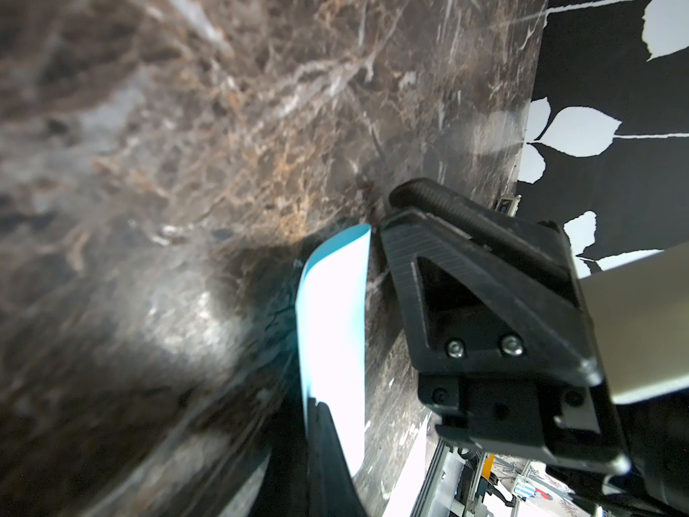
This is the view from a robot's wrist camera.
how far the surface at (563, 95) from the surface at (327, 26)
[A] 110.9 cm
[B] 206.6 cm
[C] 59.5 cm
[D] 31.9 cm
C
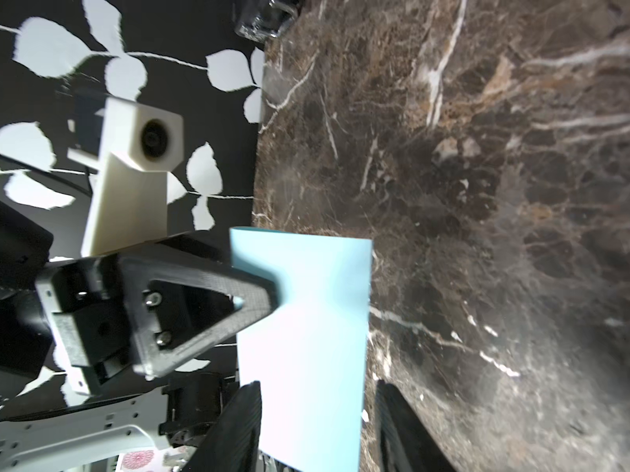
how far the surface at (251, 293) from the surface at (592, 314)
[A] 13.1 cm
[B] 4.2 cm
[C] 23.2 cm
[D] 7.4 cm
A
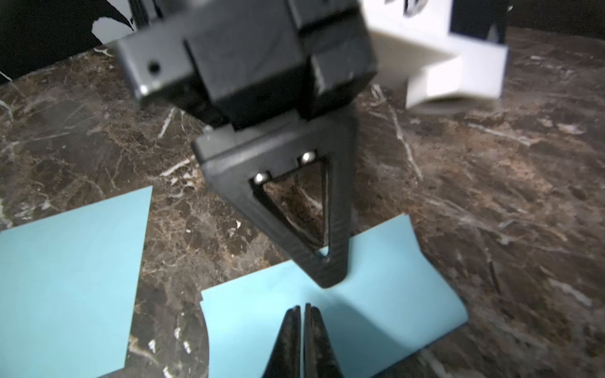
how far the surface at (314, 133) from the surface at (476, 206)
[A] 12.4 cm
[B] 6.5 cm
A
